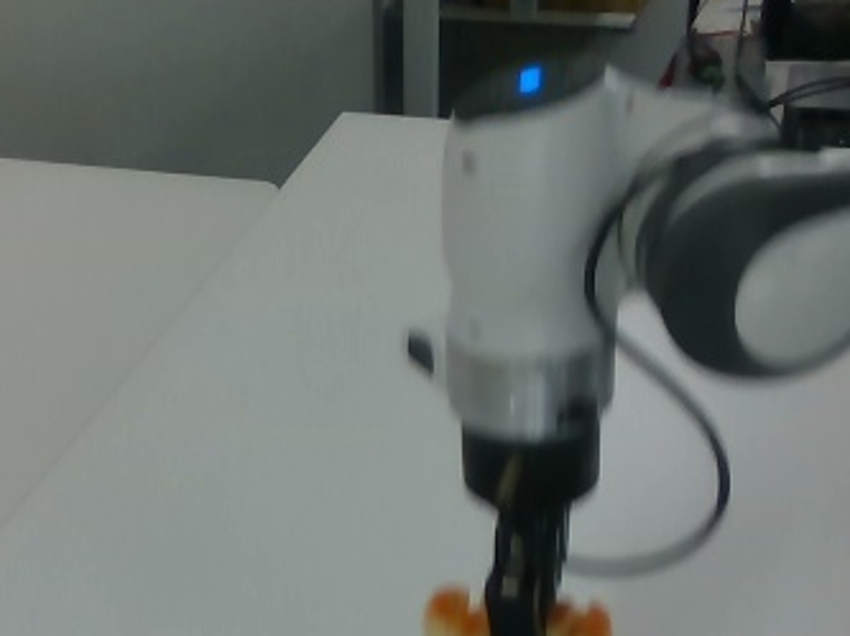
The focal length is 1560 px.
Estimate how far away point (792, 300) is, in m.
0.67
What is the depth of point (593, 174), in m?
0.73
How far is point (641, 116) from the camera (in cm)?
73.7
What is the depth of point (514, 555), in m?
0.85
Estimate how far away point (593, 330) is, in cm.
77.5
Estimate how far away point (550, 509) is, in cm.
83.2
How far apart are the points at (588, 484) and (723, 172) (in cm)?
19.7
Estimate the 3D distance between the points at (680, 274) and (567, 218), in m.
0.07
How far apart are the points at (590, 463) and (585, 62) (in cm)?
21.2
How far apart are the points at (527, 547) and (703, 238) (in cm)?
21.8
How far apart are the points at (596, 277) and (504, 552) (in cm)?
16.4
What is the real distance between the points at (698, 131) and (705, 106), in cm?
2.1
